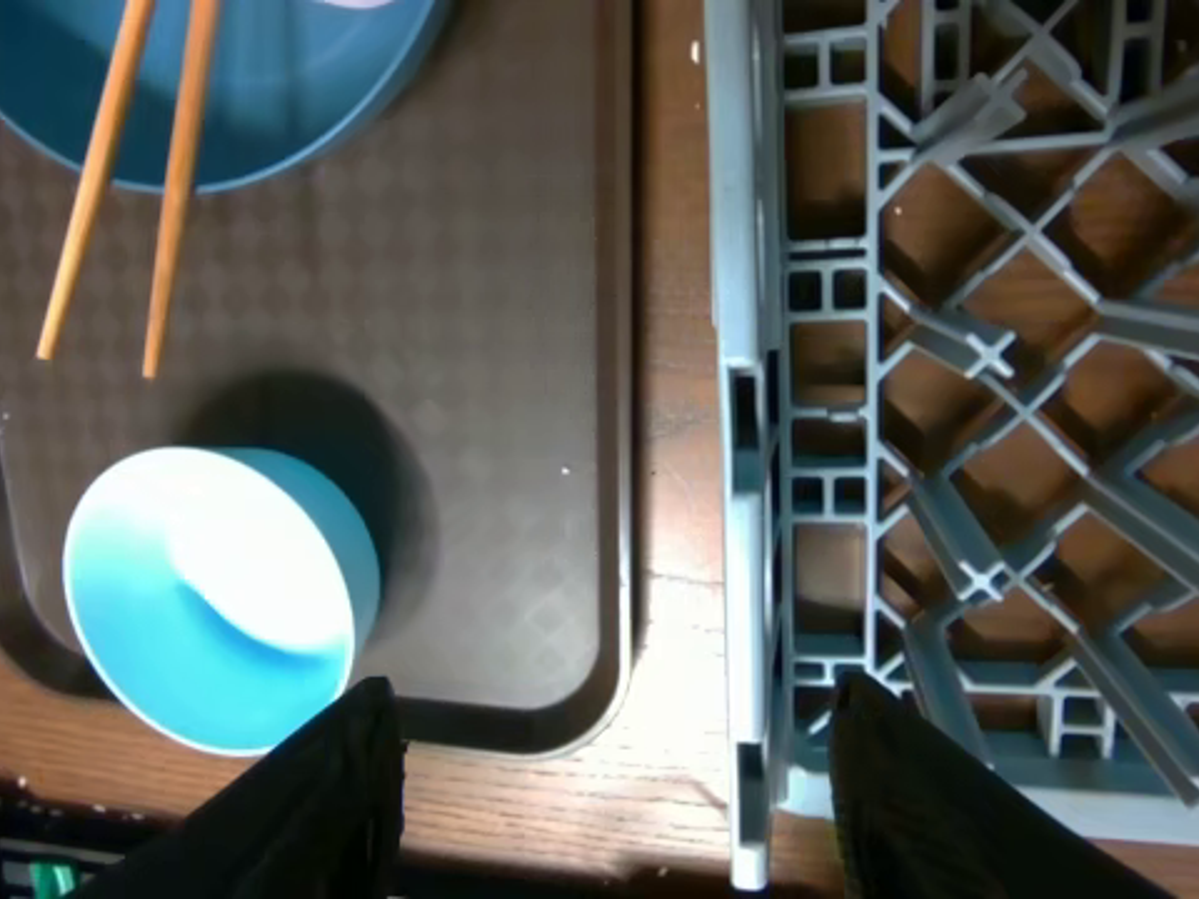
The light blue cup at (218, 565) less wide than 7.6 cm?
No.
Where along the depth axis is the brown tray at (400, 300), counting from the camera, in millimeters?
About 300 mm.
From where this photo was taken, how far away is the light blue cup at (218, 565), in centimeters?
About 34.1 cm.
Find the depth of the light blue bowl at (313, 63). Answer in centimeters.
About 28.4 cm.
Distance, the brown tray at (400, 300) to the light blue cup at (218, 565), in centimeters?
About 14.2 cm.
